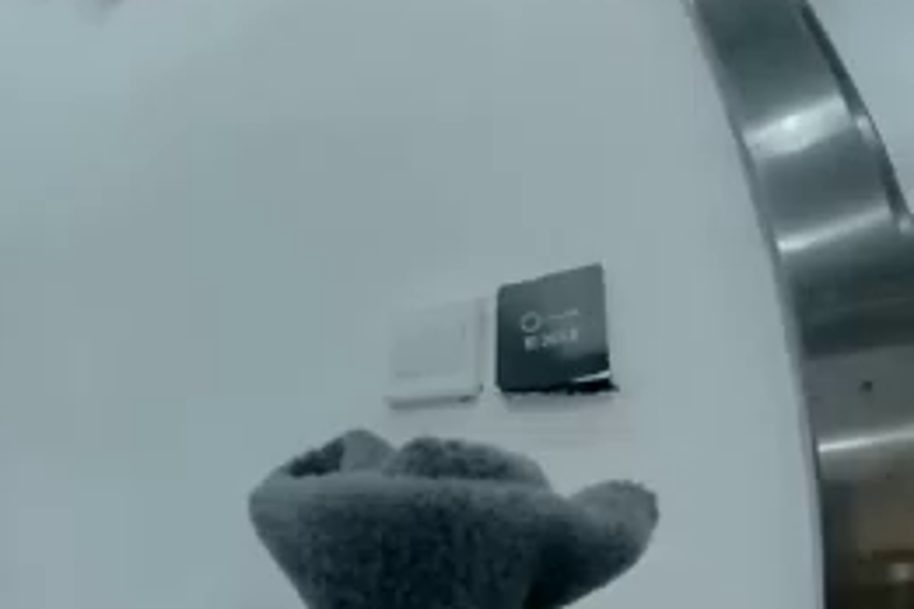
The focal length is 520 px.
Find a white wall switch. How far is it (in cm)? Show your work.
Location: (435, 355)
Opposite edges: (439, 306), (439, 404)
Apparent size = 404 - 306 = 98 px
True size ~ 8.1 cm
Depth = focal length * true size / apparent size = 520 * 8.1 / 98 = 43.0 cm
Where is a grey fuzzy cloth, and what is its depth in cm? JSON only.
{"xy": [435, 547], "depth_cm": 7.6}
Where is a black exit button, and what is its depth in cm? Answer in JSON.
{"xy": [555, 330], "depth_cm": 36.0}
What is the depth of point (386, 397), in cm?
43.5
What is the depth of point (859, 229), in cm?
23.0
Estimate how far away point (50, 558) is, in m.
0.73
